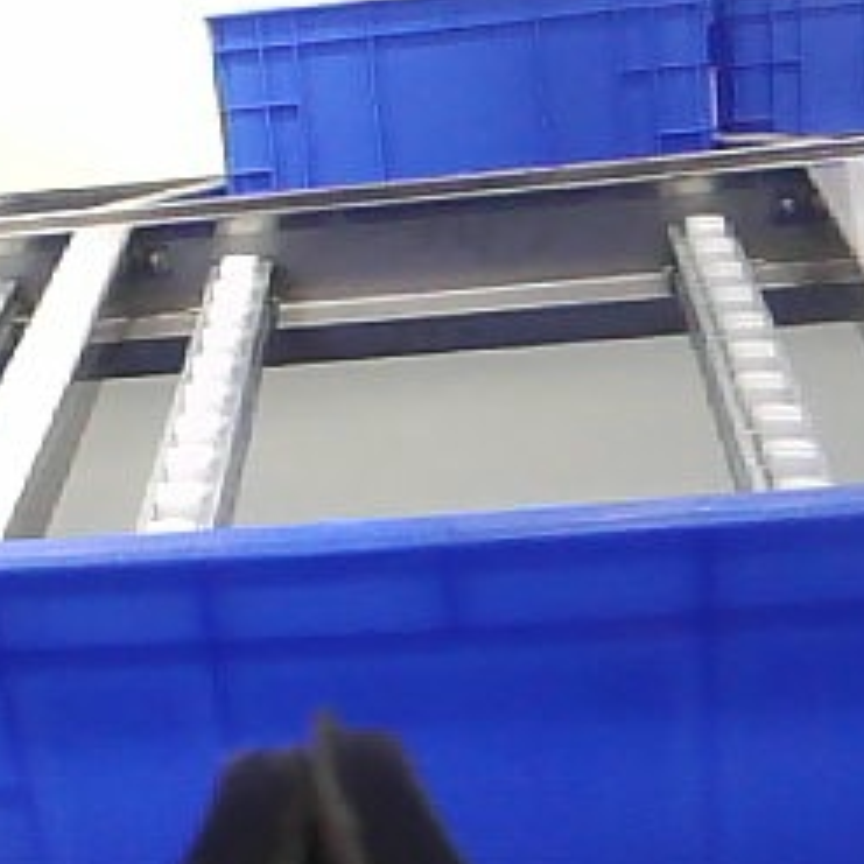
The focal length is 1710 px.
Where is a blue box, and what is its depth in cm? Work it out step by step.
Pixel: (550, 71)
Edges: (222, 105), (706, 56)
Apparent size = √((706 - 222)² + (105 - 56)²) = 486 px
Real size ≈ 39.6 cm
Distance from the camera = focal length · real size / apparent size = 1710 · 39.6 / 486 = 139.3 cm
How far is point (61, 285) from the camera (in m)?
1.05
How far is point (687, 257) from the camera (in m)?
1.02
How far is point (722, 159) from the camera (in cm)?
108.2
